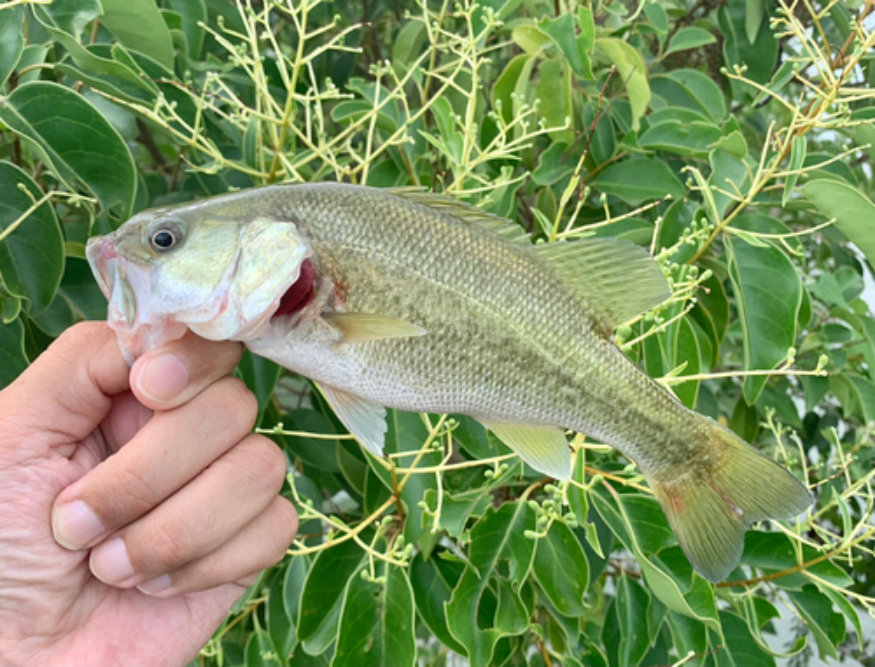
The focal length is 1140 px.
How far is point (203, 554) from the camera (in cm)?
33.6
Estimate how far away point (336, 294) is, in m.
0.32
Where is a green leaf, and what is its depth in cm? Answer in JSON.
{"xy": [763, 307], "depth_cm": 41.4}
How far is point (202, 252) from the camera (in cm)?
31.5
